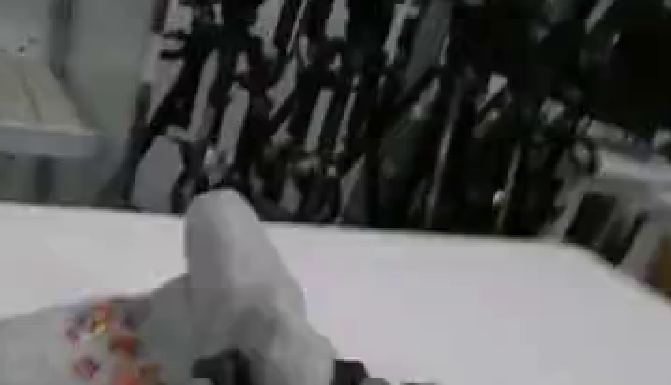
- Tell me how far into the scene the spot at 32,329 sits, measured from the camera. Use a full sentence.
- Along the camera's viewing axis, the spot at 32,329 is 27.3 cm out.
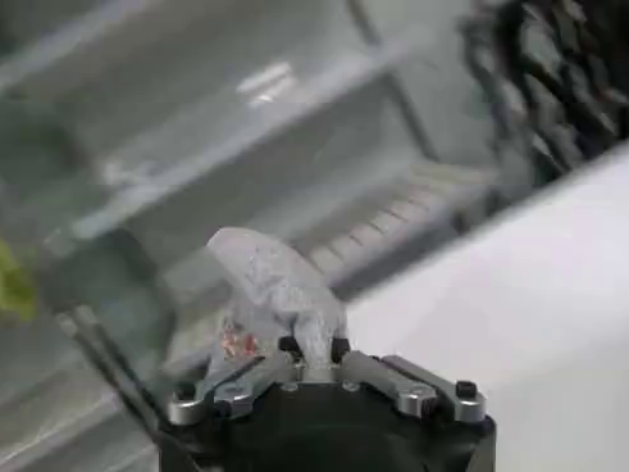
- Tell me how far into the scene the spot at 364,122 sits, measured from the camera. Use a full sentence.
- Along the camera's viewing axis, the spot at 364,122 is 132.7 cm out.
